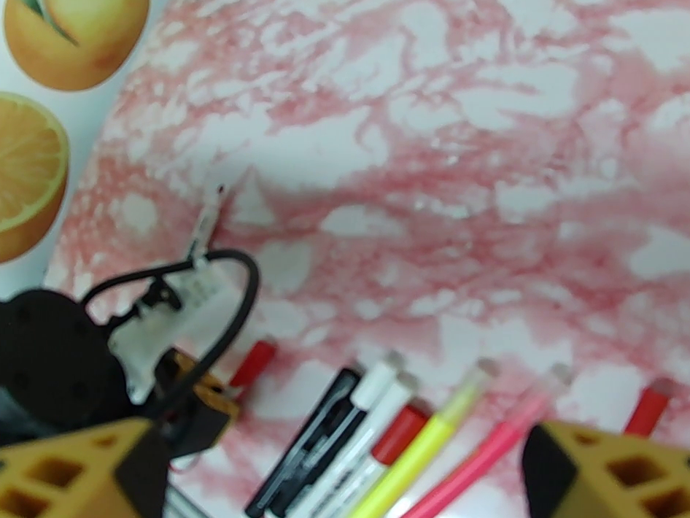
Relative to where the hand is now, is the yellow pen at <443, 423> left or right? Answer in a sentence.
The side of the gripper that the yellow pen at <443, 423> is on is the right.
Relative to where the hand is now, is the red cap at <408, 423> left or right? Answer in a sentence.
The side of the gripper that the red cap at <408, 423> is on is the right.
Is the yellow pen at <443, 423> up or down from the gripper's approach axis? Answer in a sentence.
For pointing at the yellow pen at <443, 423>, the required vertical shift in the gripper's frame is down.
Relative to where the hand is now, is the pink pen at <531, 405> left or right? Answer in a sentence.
The side of the gripper that the pink pen at <531, 405> is on is the right.
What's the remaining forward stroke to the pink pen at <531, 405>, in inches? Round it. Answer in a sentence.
The fingertips would come level with the pink pen at <531, 405> after a forward move of 4in.
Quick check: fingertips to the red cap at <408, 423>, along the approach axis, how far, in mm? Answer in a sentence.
The red cap at <408, 423> lies ahead of the gripper tips, along the gripper axis, by 120mm.
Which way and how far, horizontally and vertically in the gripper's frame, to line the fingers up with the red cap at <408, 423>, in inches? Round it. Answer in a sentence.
The sideways and vertical offset from the gripper's axis to the red cap at <408, 423> is 1in to the right and 5in down.
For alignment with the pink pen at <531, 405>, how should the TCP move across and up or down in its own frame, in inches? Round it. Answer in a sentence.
The alignment correction needed for the pink pen at <531, 405> in the tool frame is 4in to the right and 4in down.
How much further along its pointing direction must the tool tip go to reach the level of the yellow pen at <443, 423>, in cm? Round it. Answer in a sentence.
The along-axis distance from the fingertips to the yellow pen at <443, 423> works out to 11cm.
